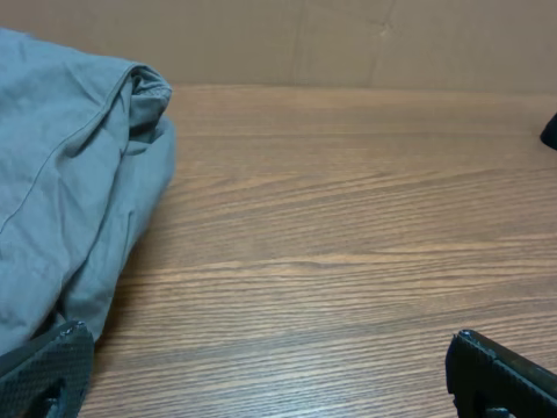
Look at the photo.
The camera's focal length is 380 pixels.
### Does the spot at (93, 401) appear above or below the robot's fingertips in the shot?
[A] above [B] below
B

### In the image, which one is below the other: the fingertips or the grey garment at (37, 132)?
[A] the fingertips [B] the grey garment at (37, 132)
A

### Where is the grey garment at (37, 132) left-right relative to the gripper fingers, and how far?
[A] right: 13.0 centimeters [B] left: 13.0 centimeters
B

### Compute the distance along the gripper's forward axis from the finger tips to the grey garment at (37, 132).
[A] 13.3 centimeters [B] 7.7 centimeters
A

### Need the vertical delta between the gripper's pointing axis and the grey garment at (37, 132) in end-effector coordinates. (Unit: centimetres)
Up: 2.0 centimeters

